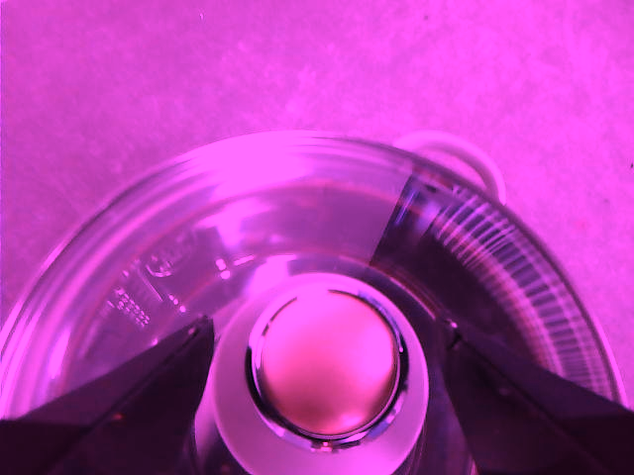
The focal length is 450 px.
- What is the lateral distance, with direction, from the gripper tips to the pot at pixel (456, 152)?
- Right: 2.9in
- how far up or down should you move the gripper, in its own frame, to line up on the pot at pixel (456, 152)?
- Up: 1.1in
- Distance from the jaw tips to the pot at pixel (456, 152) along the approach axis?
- About 5.5in
